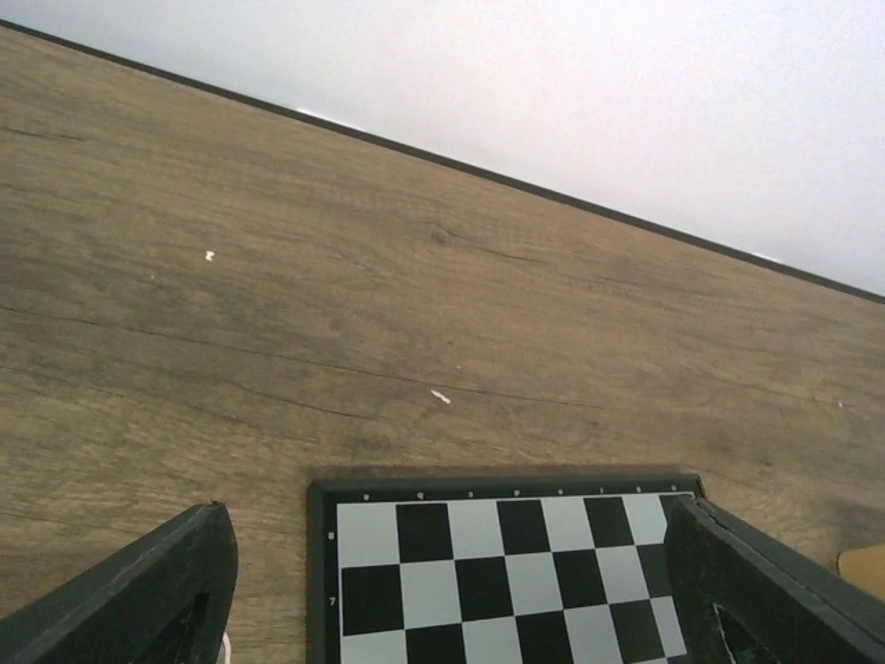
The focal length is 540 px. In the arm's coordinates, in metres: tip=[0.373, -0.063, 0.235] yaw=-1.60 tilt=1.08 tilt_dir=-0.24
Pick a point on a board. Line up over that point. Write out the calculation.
Board: at (484, 554)
Going straight down, the gripper lands at: (290, 645)
Error right in the picture ≈ 0.100 m
Error up in the picture ≈ 0.047 m
Picture right, in the arm's axes = (cos(yaw), sin(yaw)) = (cos(-1.60), sin(-1.60)) = (-0.029, -1.000)
Picture up, in the arm's axes = (-sin(yaw), cos(yaw)) = (1.000, -0.029)
Move = error right · picture right + error up · picture up = 0.100 · (-0.029, -1.000) + 0.047 · (1.000, -0.029) = (0.044, -0.101) m
Target = tip + move = (0.373, -0.063) + (0.044, -0.101) = (0.417, -0.164) m
Distance to move = √(0.044² + (-0.101)²) = 0.110 m
Lined up to begin with (within 0.02 m)? 0.110 ≥ 0.02, so no
